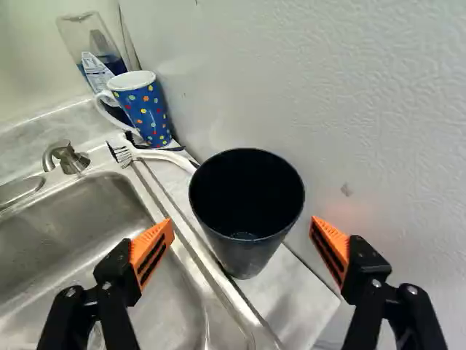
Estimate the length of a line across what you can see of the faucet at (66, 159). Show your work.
Physical size ≈ 7.3 cm
Endpoints: (66, 139), (66, 173)
Size in the image = 173 - 139 = 34 px
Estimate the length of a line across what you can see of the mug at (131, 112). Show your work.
Physical size ≈ 12.8 cm
Endpoints: (107, 120), (164, 103)
Size in the image = √((164 - 107)² + (120 - 103)²) = 59 px
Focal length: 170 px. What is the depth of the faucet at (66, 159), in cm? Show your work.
Distance from the camera = focal length · physical size / size in the image = 170 · 7.3 / 34 = 36.5 cm
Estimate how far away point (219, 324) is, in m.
0.211
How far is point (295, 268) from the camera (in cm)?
25.1
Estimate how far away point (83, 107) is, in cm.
39.5
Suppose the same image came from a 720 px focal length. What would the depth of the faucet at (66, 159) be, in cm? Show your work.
Distance from the camera = focal length · physical size / size in the image = 720 · 7.3 / 34 = 154.6 cm
